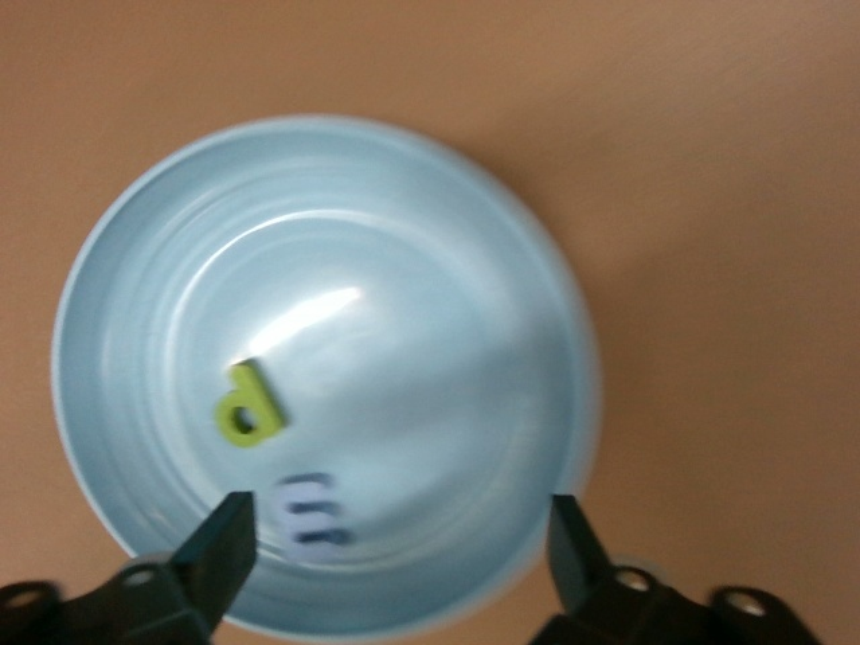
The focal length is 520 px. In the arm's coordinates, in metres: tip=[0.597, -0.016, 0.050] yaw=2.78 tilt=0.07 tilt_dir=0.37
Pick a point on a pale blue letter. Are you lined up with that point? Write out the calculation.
Pale blue letter: pixel (309, 513)
Where the gripper would land: (416, 461)
Gap right in the picture ~ -0.046 m
Gap up in the picture ~ -0.023 m
Picture right, in the arm's axes = (cos(yaw), sin(yaw)) = (cos(2.78), sin(2.78)) = (-0.935, 0.354)
Picture up, in the arm's axes = (-sin(yaw), cos(yaw)) = (-0.354, -0.935)
Move = gap right * picture right + gap up * picture up = -0.046 * (-0.935, 0.354) + (-0.023) * (-0.354, -0.935) = (0.051, 0.005) m
Target = tip + move = (0.597, -0.016) + (0.051, 0.005) = (0.648, -0.011) m
Length of the move = sqrt(0.051**2 + 0.005**2) = 0.051 m
Lined up (within 0.02 m)? 0.051 >= 0.02, so no
